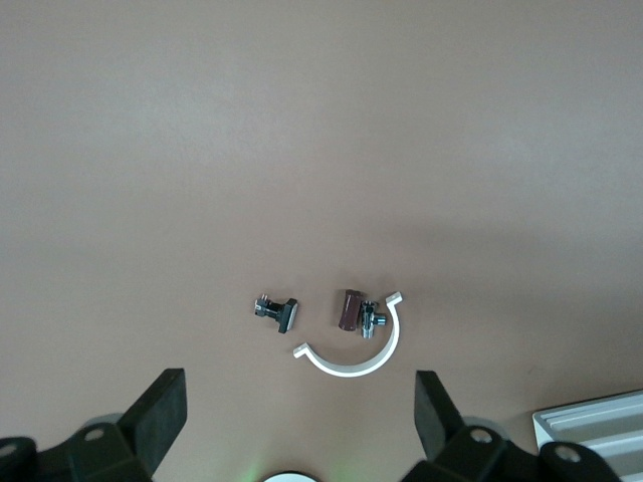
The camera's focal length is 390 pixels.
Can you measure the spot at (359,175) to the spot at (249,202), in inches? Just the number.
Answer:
6.9
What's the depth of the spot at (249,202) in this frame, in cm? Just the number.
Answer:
60.6
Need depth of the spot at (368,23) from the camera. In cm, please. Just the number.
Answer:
55.5
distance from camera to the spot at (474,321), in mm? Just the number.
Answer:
641
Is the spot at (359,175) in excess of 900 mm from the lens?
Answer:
No.
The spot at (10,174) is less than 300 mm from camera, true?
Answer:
No.
